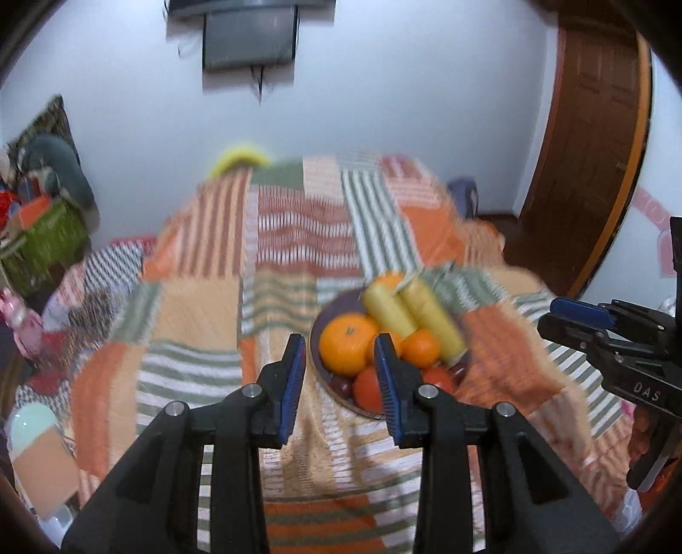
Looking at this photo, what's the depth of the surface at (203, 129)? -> Measured from the camera, the surface at (203, 129) is 0.938 m away.
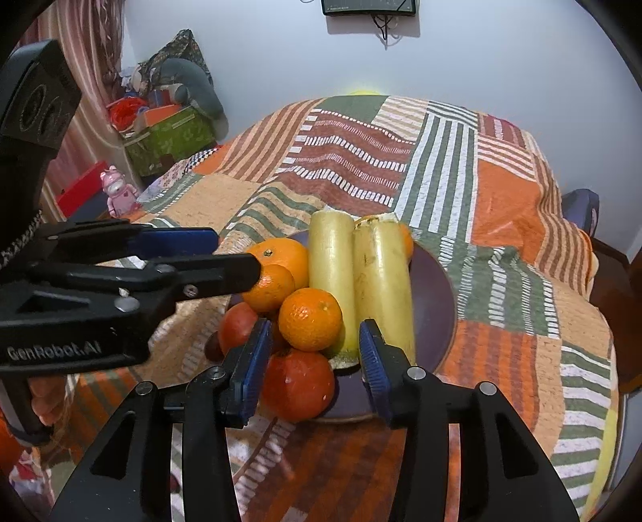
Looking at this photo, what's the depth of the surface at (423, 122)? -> Measured from the camera, the surface at (423, 122) is 0.373 m away.
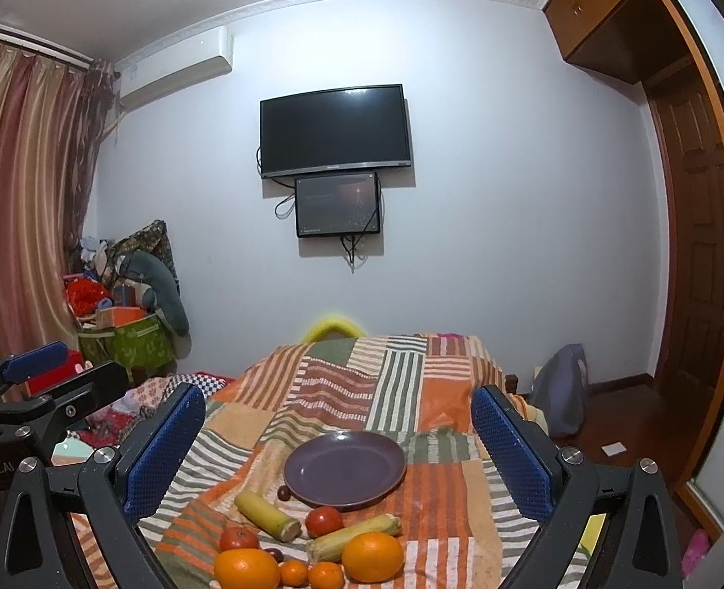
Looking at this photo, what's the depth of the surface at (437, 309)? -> Measured from the camera, the surface at (437, 309) is 1.548 m away.
